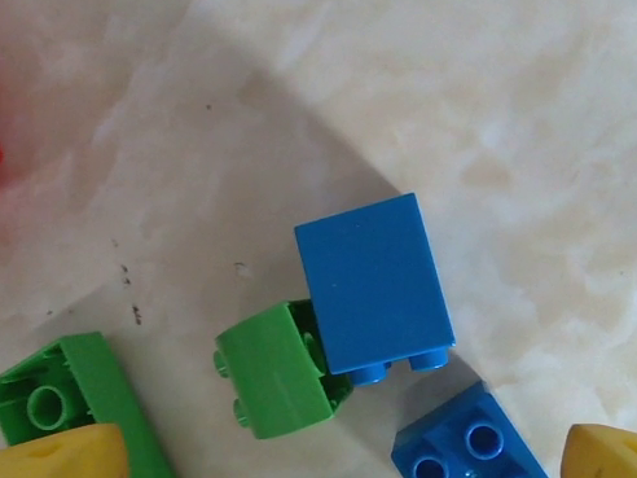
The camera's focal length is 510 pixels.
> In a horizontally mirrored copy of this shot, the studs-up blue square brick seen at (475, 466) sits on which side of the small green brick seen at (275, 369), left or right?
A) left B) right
A) left
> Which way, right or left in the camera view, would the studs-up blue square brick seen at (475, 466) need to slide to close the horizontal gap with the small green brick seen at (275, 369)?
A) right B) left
B) left
